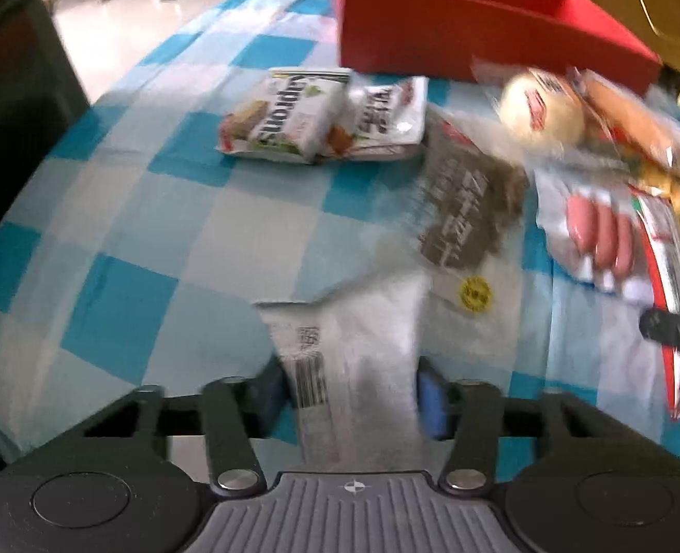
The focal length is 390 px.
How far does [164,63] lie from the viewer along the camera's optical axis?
0.265m

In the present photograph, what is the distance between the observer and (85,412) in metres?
0.151

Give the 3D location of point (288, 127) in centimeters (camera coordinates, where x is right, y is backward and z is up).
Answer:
(-2.8, -19.5, 7.9)

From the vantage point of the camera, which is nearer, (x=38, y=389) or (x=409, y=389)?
(x=409, y=389)

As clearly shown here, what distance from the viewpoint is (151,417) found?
0.079 meters

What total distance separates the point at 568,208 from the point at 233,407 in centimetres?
20.5

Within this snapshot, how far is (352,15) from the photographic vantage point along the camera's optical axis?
21.1cm

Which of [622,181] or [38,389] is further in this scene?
[622,181]

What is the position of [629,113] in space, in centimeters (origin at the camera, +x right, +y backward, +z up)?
(19.4, -19.0, 11.1)

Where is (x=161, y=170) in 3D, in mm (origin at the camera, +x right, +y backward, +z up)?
(-108, -210, 63)

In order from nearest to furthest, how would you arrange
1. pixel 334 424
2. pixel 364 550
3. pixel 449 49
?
pixel 364 550 < pixel 334 424 < pixel 449 49

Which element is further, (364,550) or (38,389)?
(38,389)

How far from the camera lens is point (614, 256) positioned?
0.594 ft

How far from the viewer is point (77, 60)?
2.576ft

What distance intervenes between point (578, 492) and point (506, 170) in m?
0.191

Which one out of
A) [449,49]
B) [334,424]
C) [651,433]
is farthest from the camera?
[449,49]

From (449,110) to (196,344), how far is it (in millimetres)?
217

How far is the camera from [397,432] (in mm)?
129

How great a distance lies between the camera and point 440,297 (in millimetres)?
178

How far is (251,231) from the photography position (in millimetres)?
193

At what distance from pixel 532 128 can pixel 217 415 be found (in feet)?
0.706

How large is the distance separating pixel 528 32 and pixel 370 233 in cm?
19.8

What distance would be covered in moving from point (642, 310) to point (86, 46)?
134.4 centimetres
